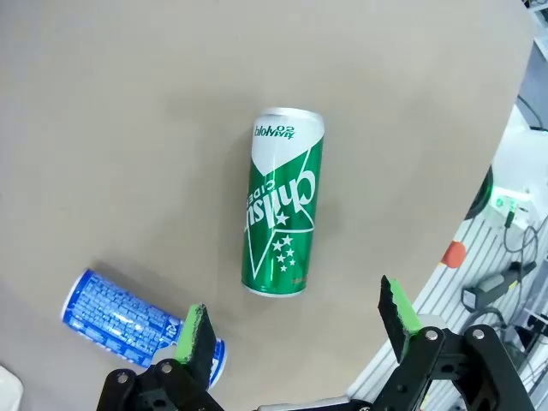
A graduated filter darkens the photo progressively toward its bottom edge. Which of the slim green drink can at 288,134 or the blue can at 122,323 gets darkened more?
The blue can

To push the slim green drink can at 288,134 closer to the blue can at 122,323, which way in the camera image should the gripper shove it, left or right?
Left

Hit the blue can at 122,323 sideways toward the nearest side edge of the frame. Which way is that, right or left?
Left

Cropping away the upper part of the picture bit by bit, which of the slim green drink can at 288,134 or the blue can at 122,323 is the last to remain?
The blue can

